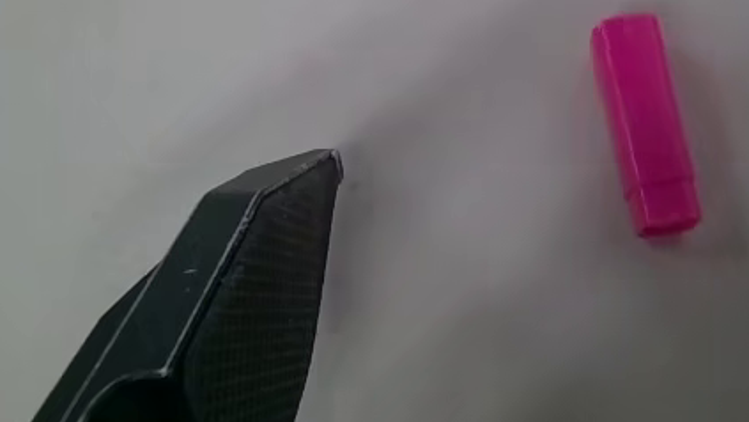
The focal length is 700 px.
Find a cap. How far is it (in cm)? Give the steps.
Pixel: (643, 123)
Endpoints: (619, 14), (671, 235)
Apparent span = sqrt((671 - 619)^2 + (235 - 14)^2) = 227 px
Actual span: about 3.3 cm
Distance from the camera = focal length * actual span / apparent span = 700 * 3.3 / 227 = 10.2 cm
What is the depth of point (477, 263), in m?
0.104
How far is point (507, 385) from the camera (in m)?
0.097
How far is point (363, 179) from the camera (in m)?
0.109
